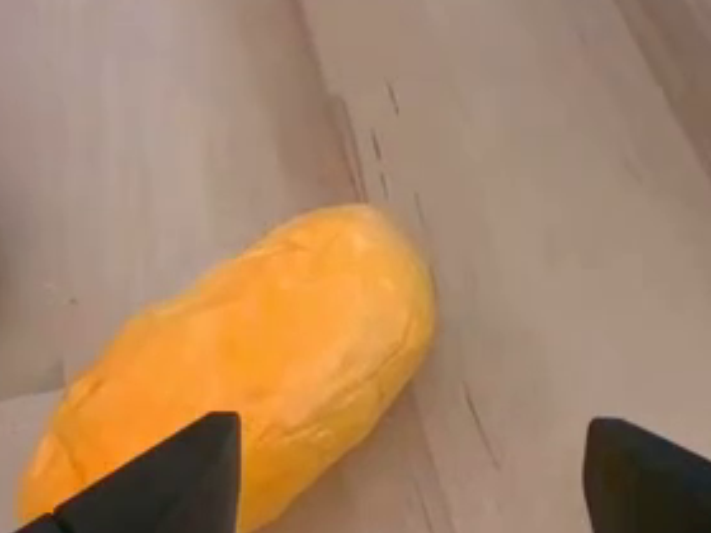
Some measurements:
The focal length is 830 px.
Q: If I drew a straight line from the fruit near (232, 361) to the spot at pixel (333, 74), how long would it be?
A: 0.143 metres
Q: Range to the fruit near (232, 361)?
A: 0.171 metres
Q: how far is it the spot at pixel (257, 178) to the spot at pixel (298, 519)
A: 0.108 metres
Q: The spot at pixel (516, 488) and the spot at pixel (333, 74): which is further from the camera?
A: the spot at pixel (333, 74)
